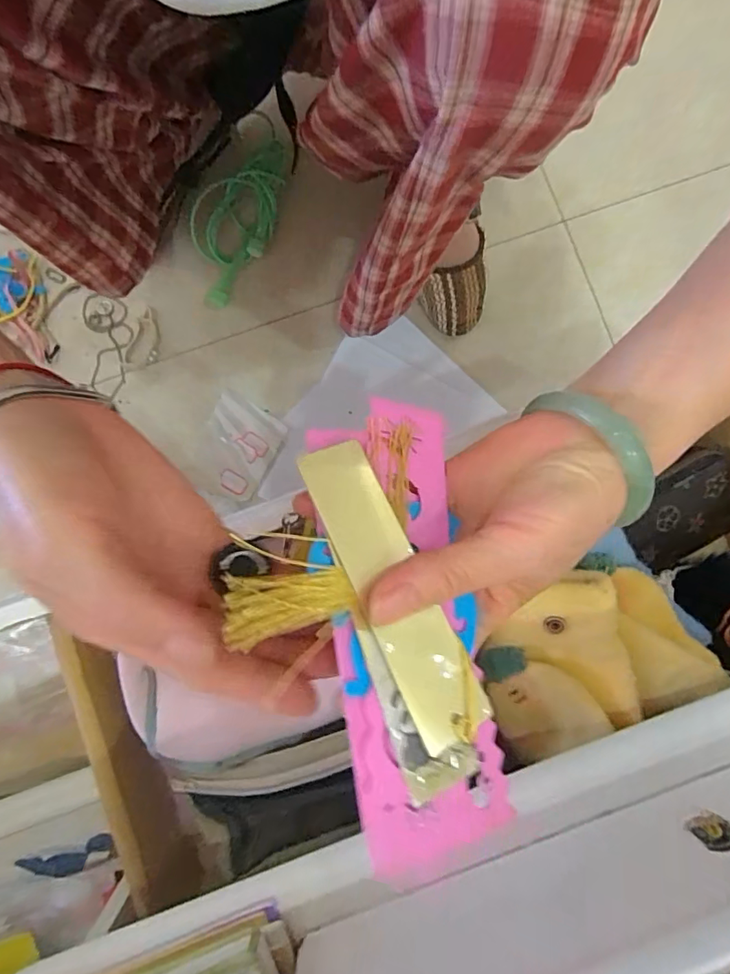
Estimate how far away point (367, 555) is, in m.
0.18
